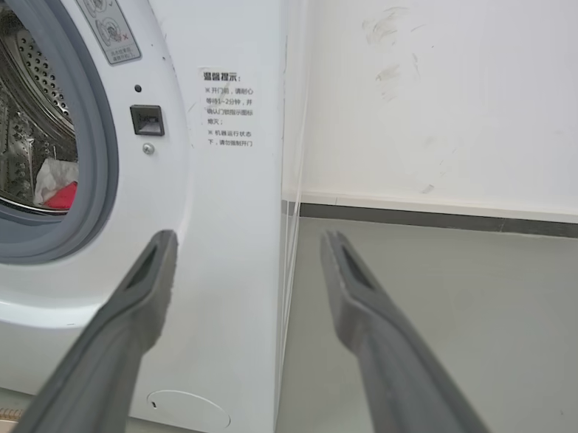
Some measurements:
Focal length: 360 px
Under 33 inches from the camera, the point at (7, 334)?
yep
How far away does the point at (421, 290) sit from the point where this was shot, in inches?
Its depth is about 31.0 inches.
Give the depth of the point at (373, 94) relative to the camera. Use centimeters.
Roughly 80.1 centimeters.
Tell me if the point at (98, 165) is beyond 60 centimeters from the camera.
nope
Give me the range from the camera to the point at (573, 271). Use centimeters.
The camera is 85.0 centimeters from the point at (573, 271).
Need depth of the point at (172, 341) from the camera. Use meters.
0.373 meters, roughly.
